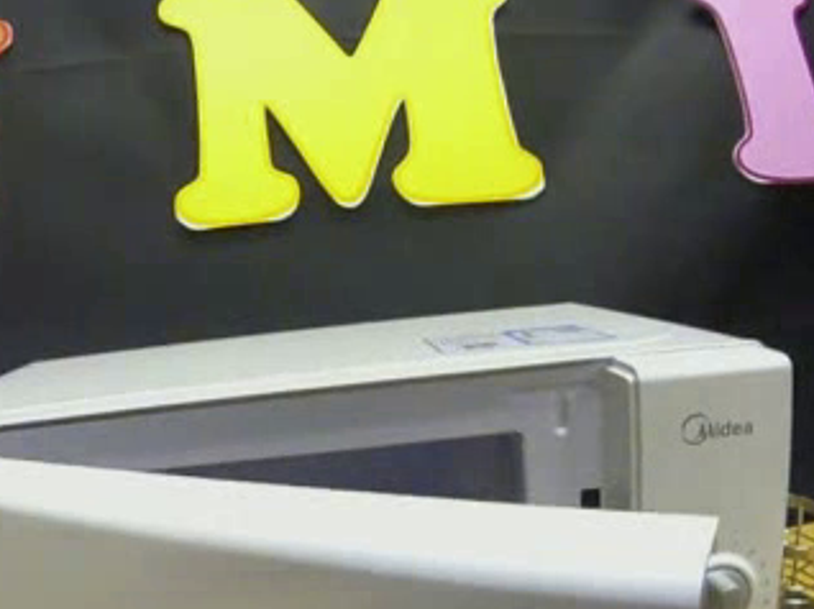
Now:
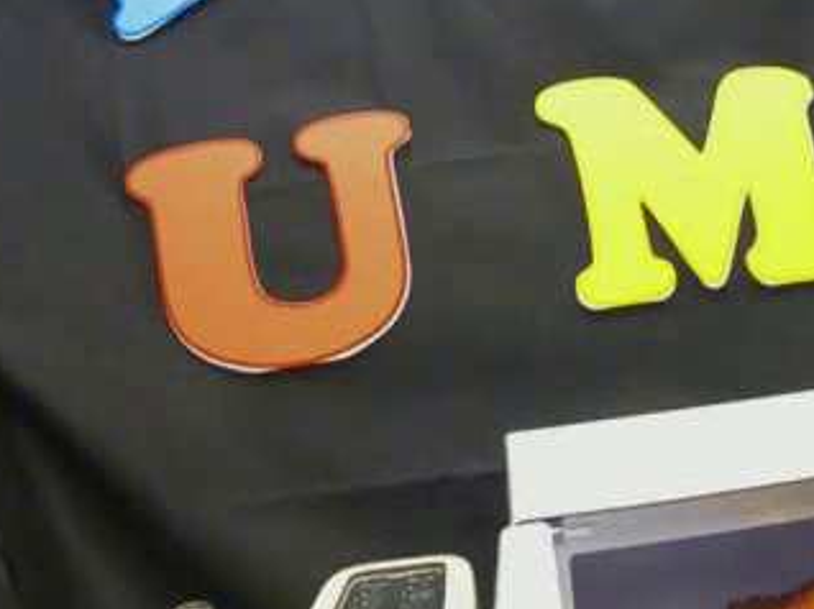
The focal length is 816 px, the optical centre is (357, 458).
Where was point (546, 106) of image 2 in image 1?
[171, 8]
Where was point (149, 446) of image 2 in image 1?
out of view
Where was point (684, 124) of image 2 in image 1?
[335, 26]
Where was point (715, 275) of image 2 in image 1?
[351, 192]
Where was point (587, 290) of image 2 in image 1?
[188, 207]
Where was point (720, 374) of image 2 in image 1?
[348, 305]
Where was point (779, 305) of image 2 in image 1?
[437, 231]
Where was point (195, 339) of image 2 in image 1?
out of view
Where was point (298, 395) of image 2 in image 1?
out of view
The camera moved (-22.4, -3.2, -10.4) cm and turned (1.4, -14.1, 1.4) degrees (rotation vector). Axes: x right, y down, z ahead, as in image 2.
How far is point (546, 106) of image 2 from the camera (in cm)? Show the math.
In image 1: (171, 8)
Lens distortion: too large to triangulate
Depth by eye ≈ 77.4 cm
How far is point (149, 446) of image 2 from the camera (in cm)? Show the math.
In image 1: out of view, so can't triangulate
Depth by eye ≈ 82.4 cm
